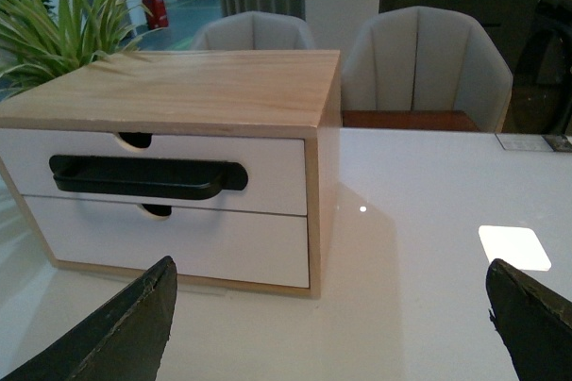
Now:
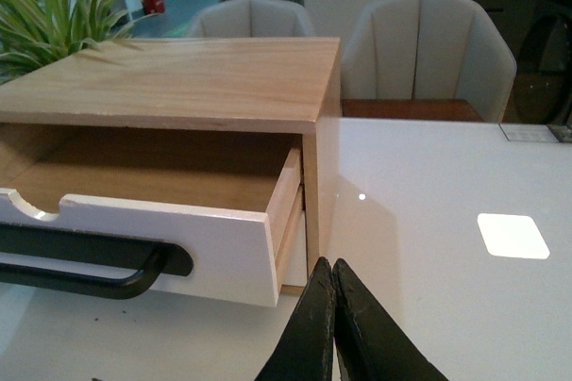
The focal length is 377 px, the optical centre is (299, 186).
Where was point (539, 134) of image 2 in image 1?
[534, 143]
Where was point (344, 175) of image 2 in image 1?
[345, 183]
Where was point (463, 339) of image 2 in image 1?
[461, 339]
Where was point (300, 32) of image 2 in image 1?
[301, 45]
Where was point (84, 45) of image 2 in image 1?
[95, 57]
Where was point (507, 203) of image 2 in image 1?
[503, 209]
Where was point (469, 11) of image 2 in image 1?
[466, 26]
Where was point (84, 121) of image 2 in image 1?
[98, 127]
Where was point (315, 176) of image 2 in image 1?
[317, 179]
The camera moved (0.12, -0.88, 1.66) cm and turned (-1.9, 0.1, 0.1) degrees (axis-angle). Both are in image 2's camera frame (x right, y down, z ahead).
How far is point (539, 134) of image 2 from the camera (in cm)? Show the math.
In image 1: (534, 143)
Lens distortion: small
With the camera's turn undone = (534, 143) rotated by (1.9, -0.1, -0.1) degrees = (534, 130)
Parallax in x = 534 − 539 = -5 px, too small to triangulate
Estimated depth ≈ 71.8 cm
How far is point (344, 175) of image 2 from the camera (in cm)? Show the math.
In image 1: (345, 183)
Lens distortion: small
With the camera's turn undone = (345, 183) rotated by (1.9, -0.1, -0.1) degrees = (344, 170)
Parallax in y = 170 − 175 = -5 px, too small to triangulate
Estimated depth ≈ 62.6 cm
